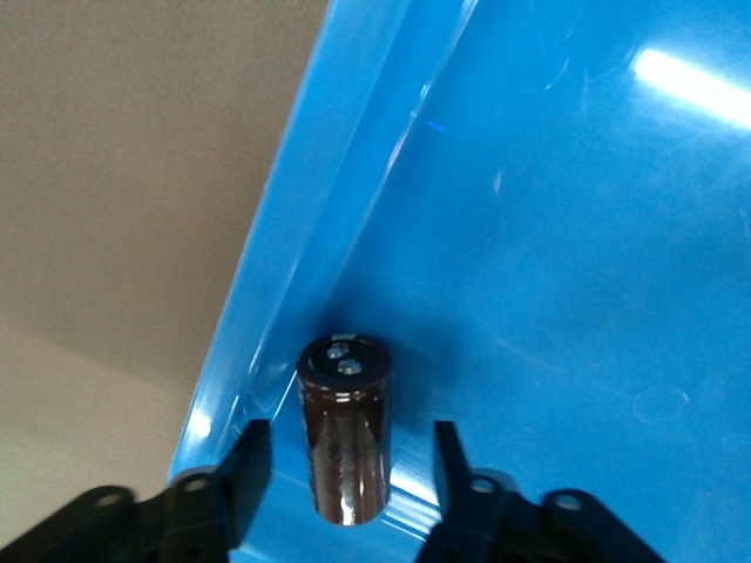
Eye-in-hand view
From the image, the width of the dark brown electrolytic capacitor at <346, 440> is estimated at 2.5 cm.
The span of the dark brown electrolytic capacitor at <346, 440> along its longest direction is 6.0 cm.
